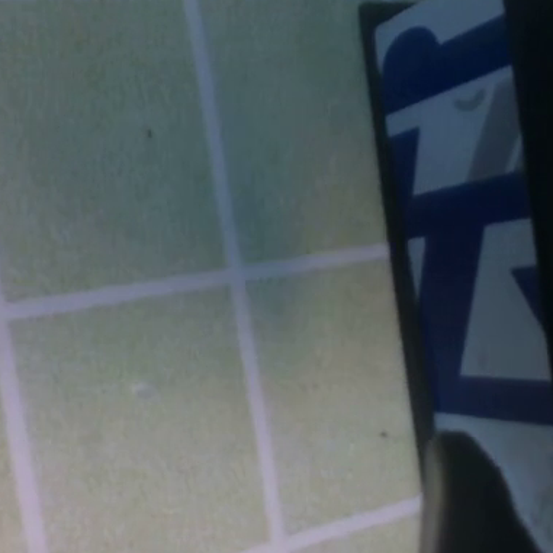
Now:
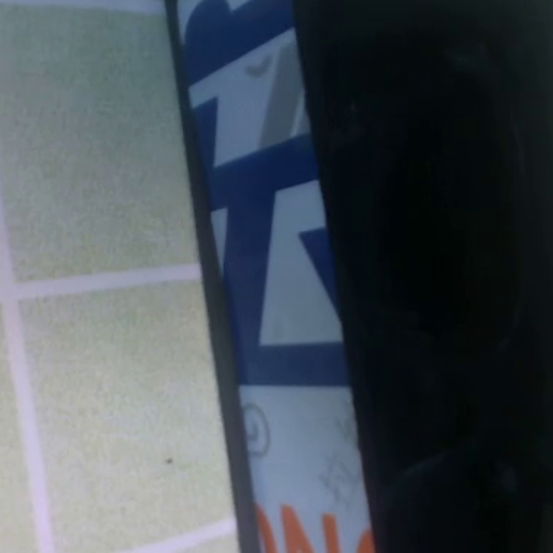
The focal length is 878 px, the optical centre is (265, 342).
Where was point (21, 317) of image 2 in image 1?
[247, 298]
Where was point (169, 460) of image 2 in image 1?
[383, 433]
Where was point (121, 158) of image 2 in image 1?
[335, 139]
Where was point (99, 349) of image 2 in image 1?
[317, 326]
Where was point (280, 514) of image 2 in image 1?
hidden
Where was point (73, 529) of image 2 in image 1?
[298, 498]
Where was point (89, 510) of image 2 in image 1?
[311, 480]
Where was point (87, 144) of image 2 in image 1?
[305, 127]
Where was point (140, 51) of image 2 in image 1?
[352, 30]
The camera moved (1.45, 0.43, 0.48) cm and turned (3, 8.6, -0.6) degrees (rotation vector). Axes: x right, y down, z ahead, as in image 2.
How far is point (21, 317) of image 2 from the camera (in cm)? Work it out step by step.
Match in image 1: (247, 298)
Lens distortion: small
With the camera's turn undone = (247, 298) rotated by (-3, -8.6, 0.6) degrees = (114, 343)
Disparity in x = 114 - 21 = 93 px
Pixels from centre = 114 - 265 = -151 px
Depth = (focal length × move right - pixels from centre × move ahead) / disparity = (878 × 1.45 - (-151) × 0.48) / 93 = (1273.1 - (-72.48)) / 93 = 1345.58 / 93 = 14.5 cm
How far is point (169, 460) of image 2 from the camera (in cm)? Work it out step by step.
Match in image 1: (383, 433)
Lens distortion: small
With the camera's turn undone = (383, 433) rotated by (-3, -8.6, 0.6) degrees = (250, 479)
Disparity in x = 250 - 169 = 81 px
Pixels from centre = 250 - 265 = -15 px
Depth = (focal length × move right - pixels from centre × move ahead) / disparity = (878 × 1.45 - (-15) × 0.48) / 81 = (1273.1 - (-7.2)) / 81 = 1280.3 / 81 = 15.8 cm
